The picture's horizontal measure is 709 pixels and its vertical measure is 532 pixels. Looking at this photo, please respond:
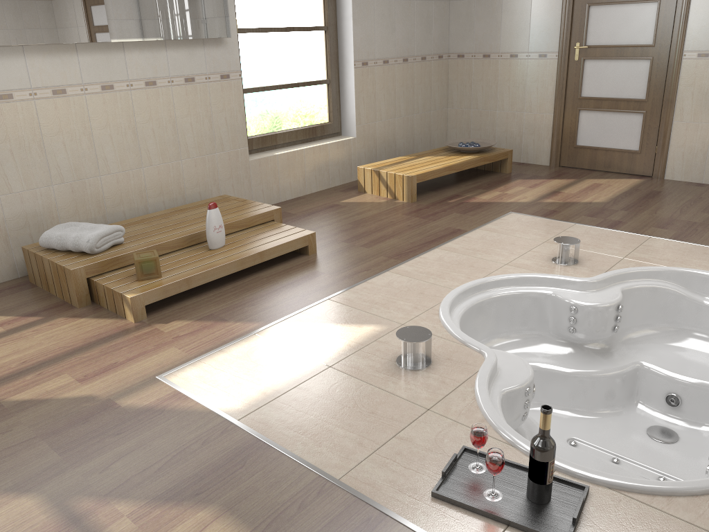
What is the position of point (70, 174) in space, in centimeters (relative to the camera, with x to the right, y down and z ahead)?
(-175, -56, 378)

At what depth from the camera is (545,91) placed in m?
5.91

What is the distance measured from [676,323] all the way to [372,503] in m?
2.42

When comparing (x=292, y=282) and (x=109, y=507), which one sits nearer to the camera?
(x=109, y=507)

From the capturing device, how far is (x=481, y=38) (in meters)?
6.19

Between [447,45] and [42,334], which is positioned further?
[447,45]

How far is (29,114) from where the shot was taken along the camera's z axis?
353cm

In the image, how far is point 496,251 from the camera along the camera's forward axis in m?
3.83

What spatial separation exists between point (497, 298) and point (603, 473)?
154cm

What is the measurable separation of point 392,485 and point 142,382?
1180mm

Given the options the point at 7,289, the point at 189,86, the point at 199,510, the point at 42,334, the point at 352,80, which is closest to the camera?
the point at 199,510

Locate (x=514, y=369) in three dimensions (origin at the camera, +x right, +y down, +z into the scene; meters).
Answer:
(0.67, 0.44, 2.60)

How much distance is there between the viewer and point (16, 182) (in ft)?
11.7

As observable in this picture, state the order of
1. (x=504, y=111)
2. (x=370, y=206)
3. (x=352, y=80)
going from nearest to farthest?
(x=370, y=206) < (x=352, y=80) < (x=504, y=111)

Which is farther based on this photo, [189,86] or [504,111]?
[504,111]

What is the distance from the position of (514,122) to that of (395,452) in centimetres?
489

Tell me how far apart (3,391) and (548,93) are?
520 centimetres

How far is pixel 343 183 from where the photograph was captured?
5672mm

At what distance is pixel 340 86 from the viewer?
221 inches

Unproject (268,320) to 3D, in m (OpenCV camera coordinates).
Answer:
(-0.42, 0.27, 3.01)

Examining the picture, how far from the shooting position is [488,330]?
3.39m

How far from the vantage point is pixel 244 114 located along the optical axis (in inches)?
184

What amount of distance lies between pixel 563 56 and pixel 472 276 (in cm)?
326
